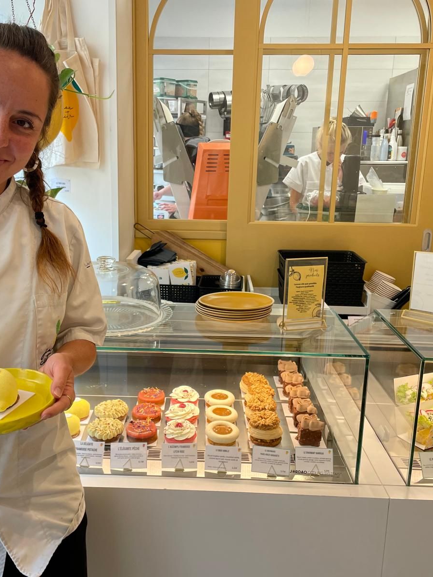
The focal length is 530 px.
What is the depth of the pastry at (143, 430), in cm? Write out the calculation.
Opposite edges: (125, 431), (157, 431)
Actual size ≈ 10.8 cm
Size in pixels = 157 - 125 = 32 px
Depth = focal length * actual size / size in pixels = 530 * 10.8 / 32 = 178.9 cm
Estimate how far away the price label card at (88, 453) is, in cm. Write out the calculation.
Opposite edges: (75, 453), (103, 453)
Actual size ≈ 8.6 cm
Size in pixels = 103 - 75 = 28 px
Depth = focal length * actual size / size in pixels = 530 * 8.6 / 28 = 162.8 cm
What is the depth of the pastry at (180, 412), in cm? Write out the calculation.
Opposite edges: (166, 411), (199, 414)
Actual size ≈ 11.6 cm
Size in pixels = sqrt((199 - 166)^2 + (414 - 411)^2) = 33 px
Depth = focal length * actual size / size in pixels = 530 * 11.6 / 33 = 186.3 cm
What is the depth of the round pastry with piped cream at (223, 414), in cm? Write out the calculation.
Opposite edges: (205, 413), (237, 414)
Actual size ≈ 11.2 cm
Size in pixels = sqrt((237 - 205)^2 + (414 - 413)^2) = 32 px
Depth = focal length * actual size / size in pixels = 530 * 11.2 / 32 = 185.5 cm
